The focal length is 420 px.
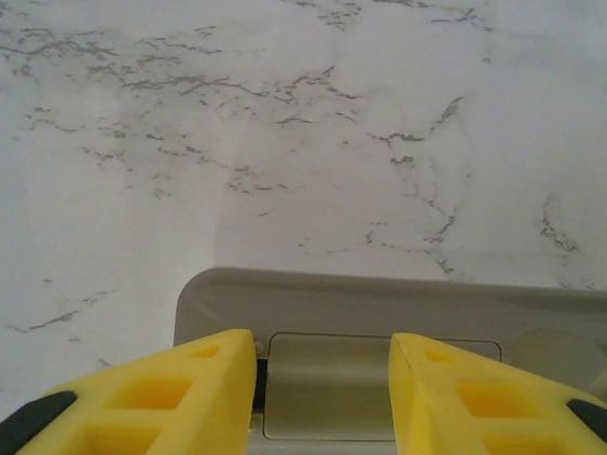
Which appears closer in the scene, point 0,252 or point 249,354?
point 249,354

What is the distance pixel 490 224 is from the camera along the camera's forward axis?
0.125m

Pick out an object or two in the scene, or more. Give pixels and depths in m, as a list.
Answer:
- battery cover panel [326, 381]: 0.096 m
- remote control [407, 305]: 0.100 m

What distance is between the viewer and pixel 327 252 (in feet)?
0.395

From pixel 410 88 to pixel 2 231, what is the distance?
4.70 inches

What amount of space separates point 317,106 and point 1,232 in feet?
0.300

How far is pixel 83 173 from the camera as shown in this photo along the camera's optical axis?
0.115m

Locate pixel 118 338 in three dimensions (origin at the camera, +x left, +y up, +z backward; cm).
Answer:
(5.0, -3.0, -11.5)

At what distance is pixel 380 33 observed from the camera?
12.4 centimetres

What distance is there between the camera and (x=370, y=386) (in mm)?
96

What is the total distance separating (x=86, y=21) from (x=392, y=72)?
87 millimetres

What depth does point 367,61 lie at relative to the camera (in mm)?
123

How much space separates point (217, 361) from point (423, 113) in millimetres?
91

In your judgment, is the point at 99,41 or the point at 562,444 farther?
the point at 99,41

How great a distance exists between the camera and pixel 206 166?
0.118 meters

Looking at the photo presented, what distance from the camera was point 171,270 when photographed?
4.59 inches

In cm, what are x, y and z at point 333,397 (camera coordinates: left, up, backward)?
(-0.7, -3.9, -9.6)

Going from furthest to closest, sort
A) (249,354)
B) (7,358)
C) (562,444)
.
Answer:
1. (7,358)
2. (249,354)
3. (562,444)
